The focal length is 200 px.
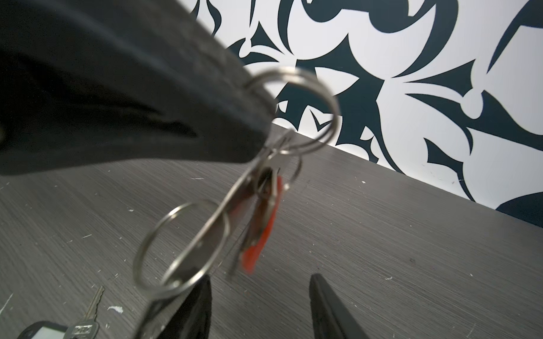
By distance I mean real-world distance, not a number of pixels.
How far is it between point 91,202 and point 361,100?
0.585 meters

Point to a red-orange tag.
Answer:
(264, 236)

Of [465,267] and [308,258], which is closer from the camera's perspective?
[308,258]

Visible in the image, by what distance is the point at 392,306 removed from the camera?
254 mm

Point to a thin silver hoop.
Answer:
(138,261)

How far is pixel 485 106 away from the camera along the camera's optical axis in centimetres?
41.6

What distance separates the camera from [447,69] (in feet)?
1.374

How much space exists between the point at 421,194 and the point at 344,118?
24.2 centimetres

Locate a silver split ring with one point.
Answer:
(332, 105)

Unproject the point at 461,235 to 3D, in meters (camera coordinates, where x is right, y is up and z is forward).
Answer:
(0.345, -0.112, 0.374)

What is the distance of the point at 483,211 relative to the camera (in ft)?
1.453

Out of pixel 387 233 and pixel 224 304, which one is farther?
pixel 387 233

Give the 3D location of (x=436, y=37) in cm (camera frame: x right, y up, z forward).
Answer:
(32.5, 24.3, 40.4)

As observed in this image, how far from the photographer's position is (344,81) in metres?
0.506

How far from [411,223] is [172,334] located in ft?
1.415

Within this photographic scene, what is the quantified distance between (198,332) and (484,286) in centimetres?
41.3

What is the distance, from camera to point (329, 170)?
0.480 meters

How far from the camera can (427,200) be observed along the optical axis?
1.459 ft

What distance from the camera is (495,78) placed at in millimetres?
394

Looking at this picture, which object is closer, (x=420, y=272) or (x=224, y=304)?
(x=224, y=304)
